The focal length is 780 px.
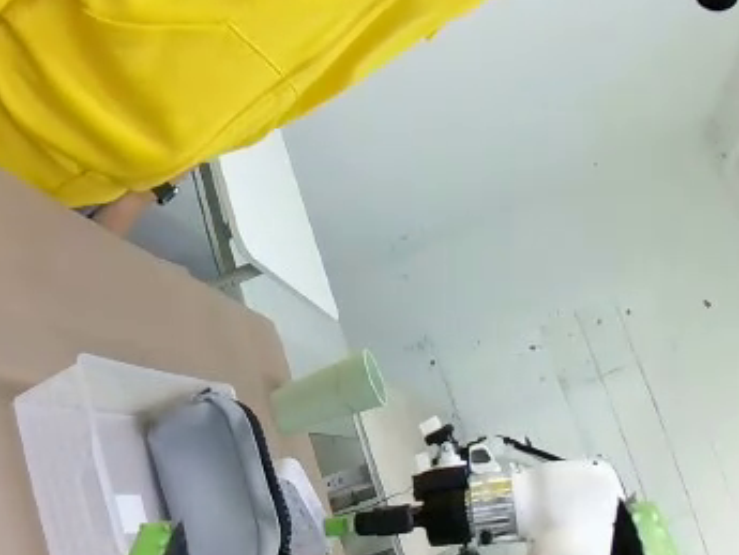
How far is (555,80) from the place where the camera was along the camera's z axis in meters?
2.707

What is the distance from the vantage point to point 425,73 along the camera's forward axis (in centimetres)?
253.9

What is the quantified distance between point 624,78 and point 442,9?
227.2 centimetres

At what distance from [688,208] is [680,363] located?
67.6cm

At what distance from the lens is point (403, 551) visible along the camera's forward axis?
68.09 inches

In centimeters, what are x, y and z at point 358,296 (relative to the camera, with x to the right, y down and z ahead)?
(-4.3, 7.8, 316.1)

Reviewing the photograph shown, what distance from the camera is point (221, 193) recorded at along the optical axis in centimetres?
134.8

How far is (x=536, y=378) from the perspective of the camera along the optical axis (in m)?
2.856

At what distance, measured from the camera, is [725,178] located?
3.061m

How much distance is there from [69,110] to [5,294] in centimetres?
19.2

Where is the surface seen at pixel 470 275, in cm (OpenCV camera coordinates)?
(40.3, -0.9, 309.2)

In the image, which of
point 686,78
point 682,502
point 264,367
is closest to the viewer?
point 264,367

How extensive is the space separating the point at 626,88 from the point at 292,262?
1831 mm

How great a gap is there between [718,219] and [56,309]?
9.505ft

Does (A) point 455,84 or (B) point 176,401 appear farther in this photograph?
(A) point 455,84

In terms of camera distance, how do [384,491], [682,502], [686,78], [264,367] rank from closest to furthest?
[264,367], [384,491], [682,502], [686,78]

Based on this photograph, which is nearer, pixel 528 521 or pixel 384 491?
pixel 528 521

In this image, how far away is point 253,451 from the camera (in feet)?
2.338

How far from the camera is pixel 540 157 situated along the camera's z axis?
3.063 meters

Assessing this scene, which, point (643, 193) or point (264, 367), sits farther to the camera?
point (643, 193)

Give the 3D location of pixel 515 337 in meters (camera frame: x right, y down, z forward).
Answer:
(0.559, 0.228, 2.937)

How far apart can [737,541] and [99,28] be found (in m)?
2.661

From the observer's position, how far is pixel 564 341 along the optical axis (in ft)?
9.485
